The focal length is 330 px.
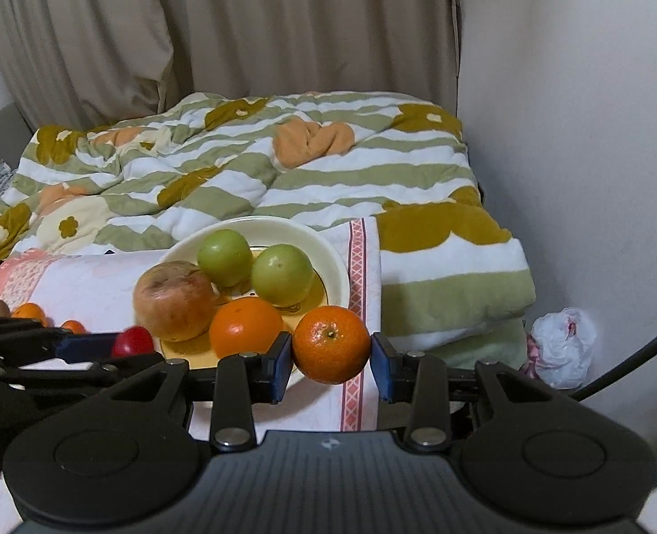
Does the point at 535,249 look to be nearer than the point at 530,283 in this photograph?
No

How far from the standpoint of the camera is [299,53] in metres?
1.12

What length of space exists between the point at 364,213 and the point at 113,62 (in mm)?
1294

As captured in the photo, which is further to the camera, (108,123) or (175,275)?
(108,123)

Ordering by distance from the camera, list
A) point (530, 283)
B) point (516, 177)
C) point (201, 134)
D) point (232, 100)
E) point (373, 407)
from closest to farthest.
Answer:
point (373, 407) → point (530, 283) → point (516, 177) → point (201, 134) → point (232, 100)

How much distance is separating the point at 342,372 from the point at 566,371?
1.877 feet

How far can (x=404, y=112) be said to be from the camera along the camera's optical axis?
0.92 meters

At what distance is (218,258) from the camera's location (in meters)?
0.29

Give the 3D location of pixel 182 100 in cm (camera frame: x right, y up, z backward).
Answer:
(-60.7, 68.8, -116.9)

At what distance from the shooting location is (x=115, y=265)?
359 mm

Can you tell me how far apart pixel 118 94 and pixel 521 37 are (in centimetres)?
148.0

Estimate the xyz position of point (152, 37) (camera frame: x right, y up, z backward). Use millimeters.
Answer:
(-676, 875, -924)

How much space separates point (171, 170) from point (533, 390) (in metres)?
0.94

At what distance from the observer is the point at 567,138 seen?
1.632 feet

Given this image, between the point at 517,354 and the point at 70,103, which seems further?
the point at 70,103

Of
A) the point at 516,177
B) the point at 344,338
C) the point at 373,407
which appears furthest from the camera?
the point at 516,177

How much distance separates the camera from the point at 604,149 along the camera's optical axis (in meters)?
0.39

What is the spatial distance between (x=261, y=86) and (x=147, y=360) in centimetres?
136.9

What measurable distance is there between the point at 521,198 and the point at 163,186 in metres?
0.92

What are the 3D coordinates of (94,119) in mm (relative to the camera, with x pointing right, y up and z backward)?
(-1089, 681, -1160)

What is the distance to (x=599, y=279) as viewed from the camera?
0.45m

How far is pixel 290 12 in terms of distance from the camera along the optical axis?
3.226 ft

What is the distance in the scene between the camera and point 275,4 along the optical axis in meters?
0.96
